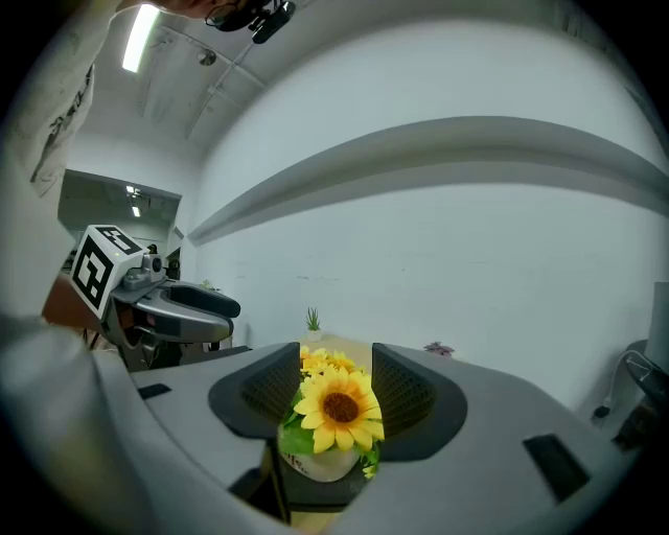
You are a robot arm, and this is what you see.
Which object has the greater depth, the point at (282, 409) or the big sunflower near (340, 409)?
The big sunflower near (340, 409)

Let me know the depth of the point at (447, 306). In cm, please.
43.6 centimeters

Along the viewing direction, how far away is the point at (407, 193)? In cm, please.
51.6 centimeters

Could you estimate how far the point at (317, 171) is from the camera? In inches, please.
26.3 inches

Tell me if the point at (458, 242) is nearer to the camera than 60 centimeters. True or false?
True

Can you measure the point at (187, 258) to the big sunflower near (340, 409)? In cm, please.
293.0 centimeters

